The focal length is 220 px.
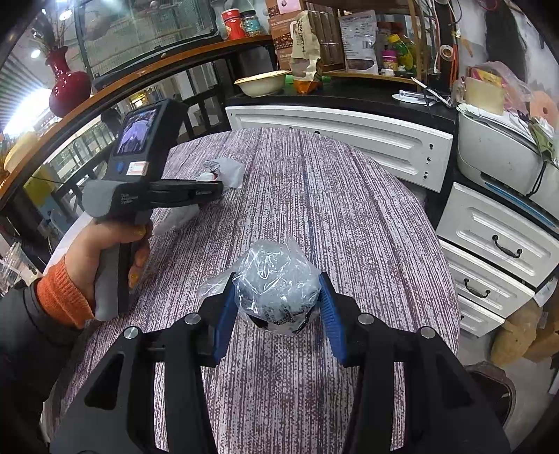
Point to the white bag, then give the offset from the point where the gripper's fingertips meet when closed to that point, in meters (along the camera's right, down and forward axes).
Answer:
[224, 171], offset (-0.079, -0.113, 0.155)

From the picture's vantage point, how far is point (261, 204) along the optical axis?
0.262m

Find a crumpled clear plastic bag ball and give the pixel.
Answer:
(277, 289)

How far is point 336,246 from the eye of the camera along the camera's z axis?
0.643ft

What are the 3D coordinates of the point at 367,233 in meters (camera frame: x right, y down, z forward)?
(0.085, 0.007, 0.199)

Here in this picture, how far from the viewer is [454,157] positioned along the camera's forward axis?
12.97 inches

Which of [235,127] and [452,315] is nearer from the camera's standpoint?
[452,315]

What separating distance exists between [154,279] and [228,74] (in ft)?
4.306

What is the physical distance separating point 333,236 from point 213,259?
0.407ft

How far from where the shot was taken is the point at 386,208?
0.215 m

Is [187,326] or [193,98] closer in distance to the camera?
[187,326]

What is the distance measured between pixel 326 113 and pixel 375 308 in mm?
482

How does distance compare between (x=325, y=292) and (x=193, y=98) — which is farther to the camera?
(x=193, y=98)

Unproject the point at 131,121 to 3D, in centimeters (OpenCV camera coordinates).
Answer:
(-14.6, -10.3, 15.5)

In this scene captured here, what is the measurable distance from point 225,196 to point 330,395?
0.265m

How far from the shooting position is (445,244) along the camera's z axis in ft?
1.508

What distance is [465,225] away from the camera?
39.0cm

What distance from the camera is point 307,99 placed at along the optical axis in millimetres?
508

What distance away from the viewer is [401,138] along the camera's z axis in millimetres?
391
